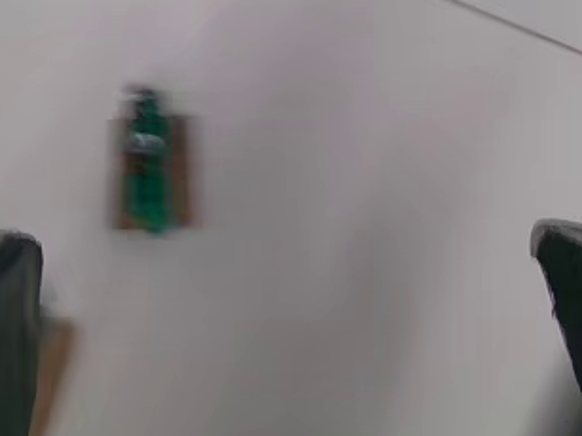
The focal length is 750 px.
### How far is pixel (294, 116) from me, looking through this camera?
24 cm

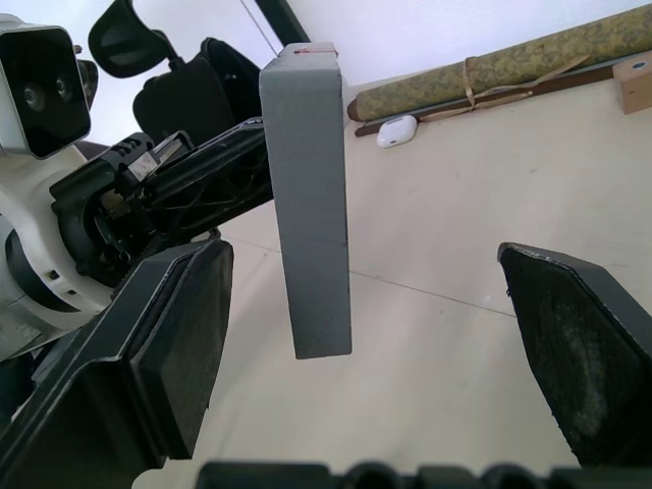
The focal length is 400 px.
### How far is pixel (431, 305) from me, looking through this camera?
30 cm

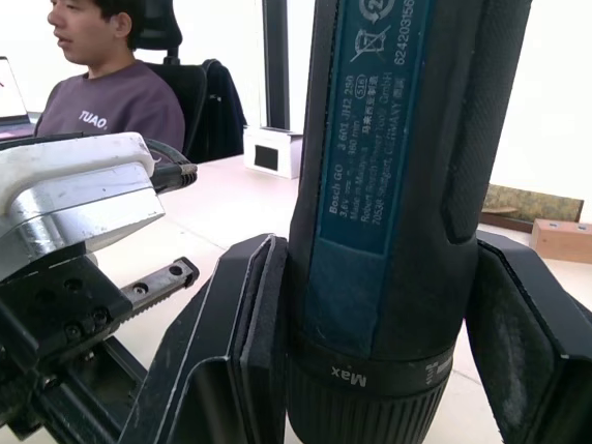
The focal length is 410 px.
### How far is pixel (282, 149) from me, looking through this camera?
64 cm

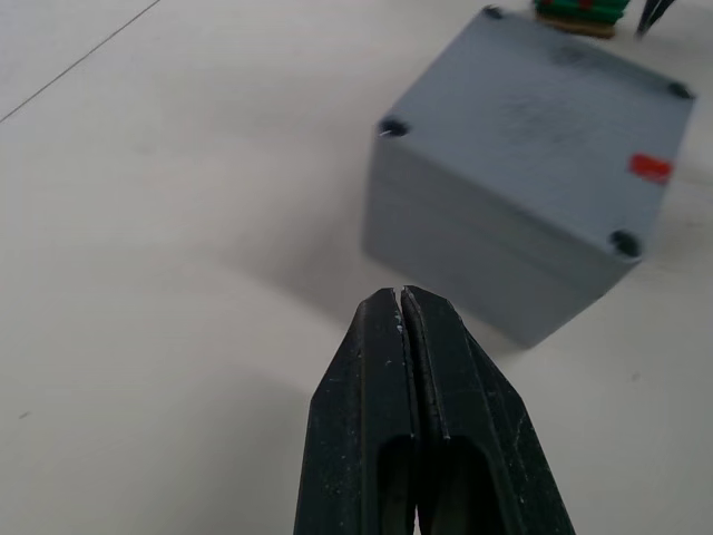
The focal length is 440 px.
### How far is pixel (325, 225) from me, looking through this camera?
15 cm

